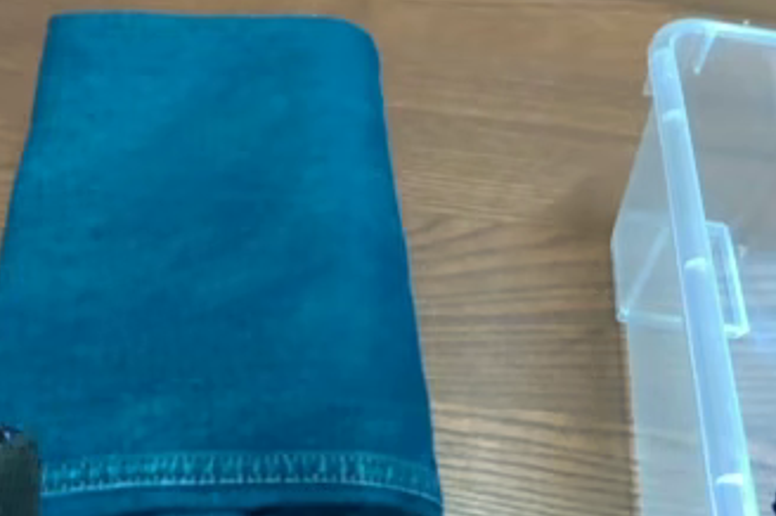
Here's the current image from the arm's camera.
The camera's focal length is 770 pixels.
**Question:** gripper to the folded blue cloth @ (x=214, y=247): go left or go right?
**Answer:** It's left for the folded blue cloth.

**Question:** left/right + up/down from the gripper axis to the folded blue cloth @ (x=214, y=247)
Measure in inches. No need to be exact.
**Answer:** The gripper should go 3 inches to the left and 4 inches down.

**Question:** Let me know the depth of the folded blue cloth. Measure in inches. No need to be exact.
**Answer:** The depth is 14 inches.

